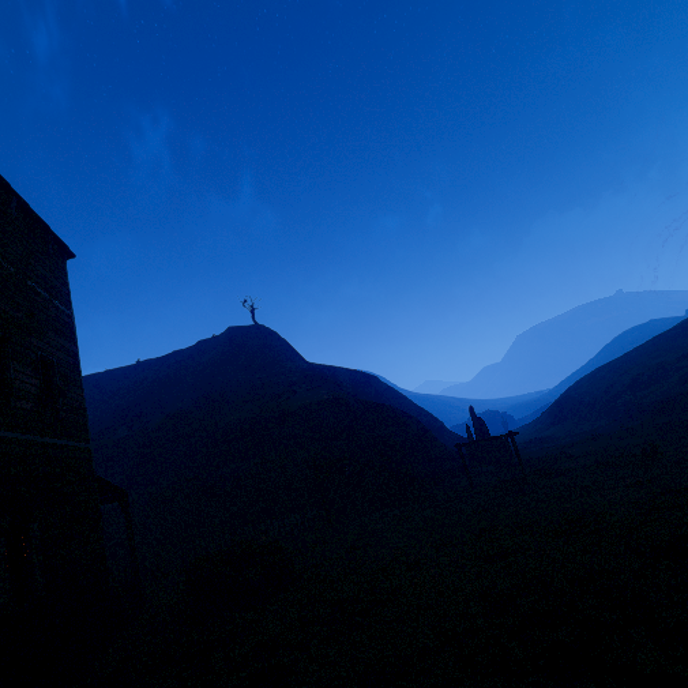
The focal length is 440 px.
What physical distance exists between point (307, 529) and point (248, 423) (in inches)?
463

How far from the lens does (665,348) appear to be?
48144mm

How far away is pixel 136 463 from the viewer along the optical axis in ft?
94.4

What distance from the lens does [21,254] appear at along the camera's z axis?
1040 centimetres

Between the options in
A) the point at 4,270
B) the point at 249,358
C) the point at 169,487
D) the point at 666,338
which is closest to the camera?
the point at 4,270

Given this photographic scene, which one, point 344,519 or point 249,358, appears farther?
point 249,358

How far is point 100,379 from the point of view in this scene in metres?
51.9

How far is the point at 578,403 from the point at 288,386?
3187 cm

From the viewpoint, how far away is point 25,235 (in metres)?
10.9

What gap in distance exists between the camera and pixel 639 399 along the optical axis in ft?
116

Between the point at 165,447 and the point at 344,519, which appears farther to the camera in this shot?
the point at 165,447

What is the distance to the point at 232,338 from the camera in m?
51.2

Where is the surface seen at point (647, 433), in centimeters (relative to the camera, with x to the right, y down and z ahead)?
(1742, 522, 2616)

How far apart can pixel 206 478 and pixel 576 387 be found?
49155mm

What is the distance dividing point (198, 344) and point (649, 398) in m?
45.2

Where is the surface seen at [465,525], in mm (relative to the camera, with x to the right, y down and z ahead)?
(3740, 5627, 13507)

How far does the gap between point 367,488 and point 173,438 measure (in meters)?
15.1

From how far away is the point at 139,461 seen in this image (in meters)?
28.9

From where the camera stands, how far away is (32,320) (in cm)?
1010

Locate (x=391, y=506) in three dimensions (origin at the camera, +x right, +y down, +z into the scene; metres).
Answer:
(2.20, 7.58, 20.16)

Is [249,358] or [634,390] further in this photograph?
[249,358]

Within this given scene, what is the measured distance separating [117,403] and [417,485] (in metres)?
32.6

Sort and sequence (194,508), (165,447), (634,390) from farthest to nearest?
(634,390) > (165,447) > (194,508)
